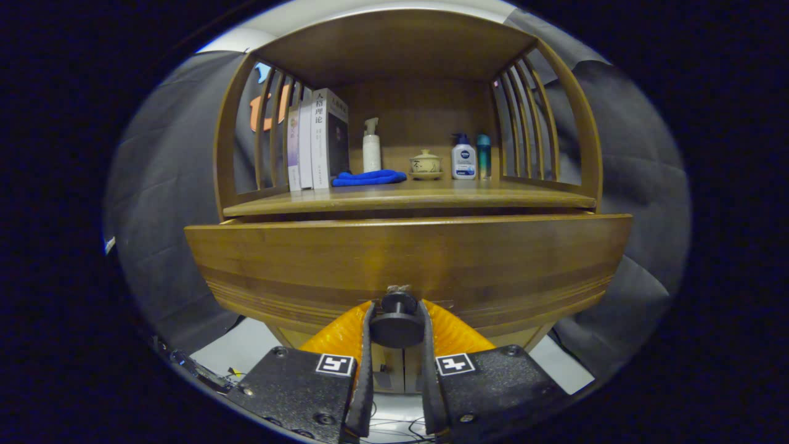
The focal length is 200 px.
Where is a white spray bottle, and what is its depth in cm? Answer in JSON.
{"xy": [371, 147], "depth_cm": 46.7}
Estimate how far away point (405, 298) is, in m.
0.141
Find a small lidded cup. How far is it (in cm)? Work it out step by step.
Position in the image: (425, 163)
Edge pixels: (410, 164), (441, 164)
Span in pixels = 441 − 410 = 31 px
Actual span ≈ 7.3 cm
Distance = focal length × actual span / span in pixels = 200 × 7.3 / 31 = 47.1 cm
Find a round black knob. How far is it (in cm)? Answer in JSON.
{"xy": [396, 320], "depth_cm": 11.2}
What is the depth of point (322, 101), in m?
0.326
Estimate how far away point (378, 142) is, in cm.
47.8
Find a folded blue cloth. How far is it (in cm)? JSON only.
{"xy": [369, 178], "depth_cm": 38.9}
